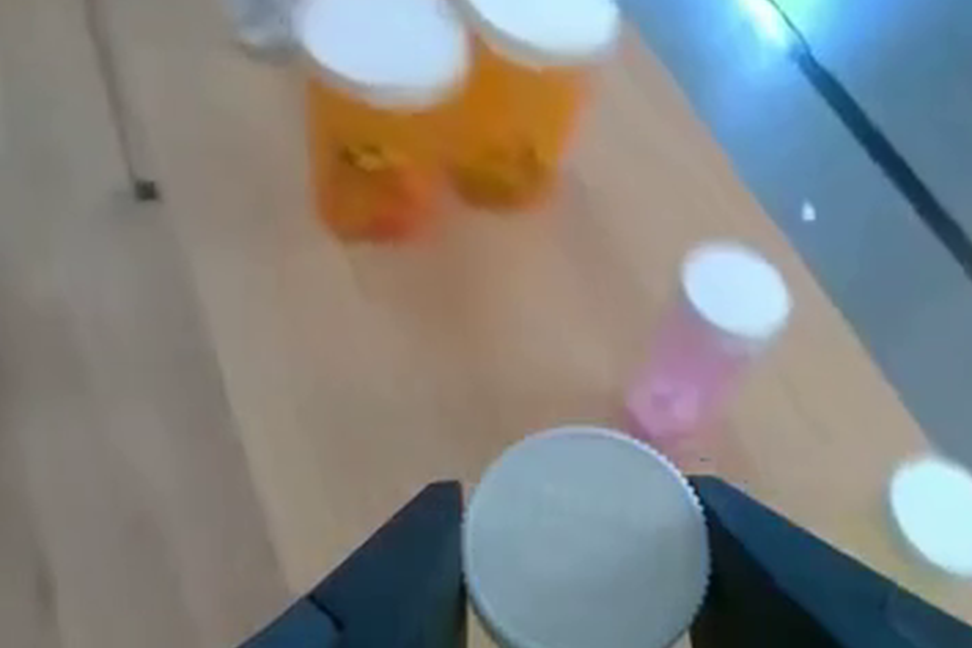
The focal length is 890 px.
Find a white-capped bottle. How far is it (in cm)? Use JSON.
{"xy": [588, 550], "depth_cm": 9.0}
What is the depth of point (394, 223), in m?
0.277
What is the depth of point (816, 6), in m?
2.225
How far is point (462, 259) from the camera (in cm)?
28.0
